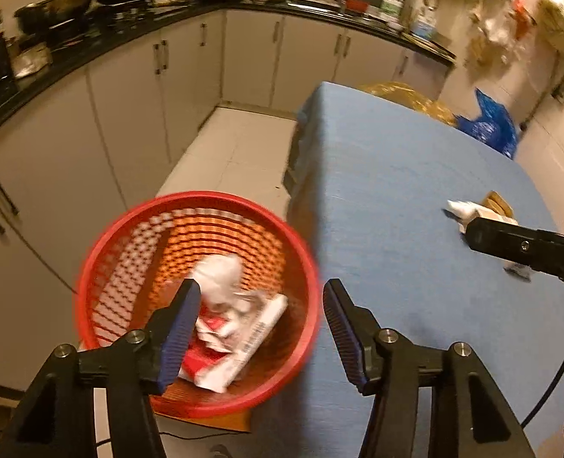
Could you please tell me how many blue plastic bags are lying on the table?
One blue bag

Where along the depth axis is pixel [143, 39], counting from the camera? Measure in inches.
24.0 inches

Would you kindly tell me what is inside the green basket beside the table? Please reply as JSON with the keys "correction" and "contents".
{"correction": "The basket is red, not green.", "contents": "a few crumpled white and red items that look like wrappers or packaging"}

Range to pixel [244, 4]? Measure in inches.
43.1 inches

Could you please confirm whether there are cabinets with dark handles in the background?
Yes, there are.

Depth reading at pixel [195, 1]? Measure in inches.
39.2 inches

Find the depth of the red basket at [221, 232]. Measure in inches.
10.7 inches

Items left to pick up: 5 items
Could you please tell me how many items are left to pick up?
There are 5 items left to pick up.

